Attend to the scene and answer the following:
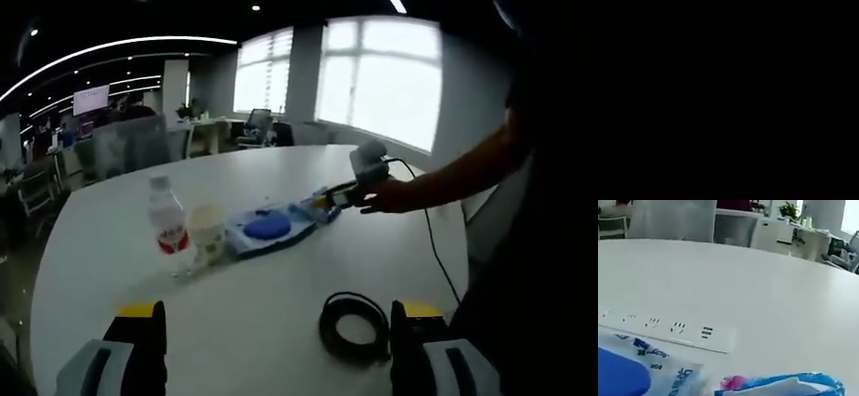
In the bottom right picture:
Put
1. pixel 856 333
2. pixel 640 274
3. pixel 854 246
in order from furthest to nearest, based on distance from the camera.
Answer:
1. pixel 854 246
2. pixel 640 274
3. pixel 856 333

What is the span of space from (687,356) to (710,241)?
80.6cm

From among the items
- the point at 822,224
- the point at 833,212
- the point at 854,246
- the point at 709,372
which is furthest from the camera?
the point at 822,224

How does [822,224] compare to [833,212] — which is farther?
[822,224]

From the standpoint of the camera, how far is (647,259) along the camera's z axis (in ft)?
1.885

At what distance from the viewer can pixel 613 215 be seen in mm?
2159

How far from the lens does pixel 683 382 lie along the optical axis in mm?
177

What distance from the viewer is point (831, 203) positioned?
372.8 cm

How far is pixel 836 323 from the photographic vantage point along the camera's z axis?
1.205 feet

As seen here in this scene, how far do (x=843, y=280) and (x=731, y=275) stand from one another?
0.490 m

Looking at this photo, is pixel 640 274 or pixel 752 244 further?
pixel 752 244

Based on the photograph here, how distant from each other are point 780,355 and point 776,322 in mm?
82

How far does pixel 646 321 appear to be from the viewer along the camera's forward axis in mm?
290

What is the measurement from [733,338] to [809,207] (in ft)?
18.650

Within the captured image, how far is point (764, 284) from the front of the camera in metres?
0.483

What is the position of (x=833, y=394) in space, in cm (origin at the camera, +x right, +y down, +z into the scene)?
(10.4, 8.6, 15.0)

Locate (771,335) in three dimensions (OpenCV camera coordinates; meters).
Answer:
(0.070, 0.059, 0.301)

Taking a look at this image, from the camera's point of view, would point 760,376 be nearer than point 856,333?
Yes

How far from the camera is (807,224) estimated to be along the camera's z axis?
336.6cm

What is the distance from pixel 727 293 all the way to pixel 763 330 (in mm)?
133

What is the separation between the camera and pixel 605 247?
28.33 inches

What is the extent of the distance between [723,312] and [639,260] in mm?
374

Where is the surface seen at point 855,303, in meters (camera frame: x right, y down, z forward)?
(0.382, 0.005, 0.488)
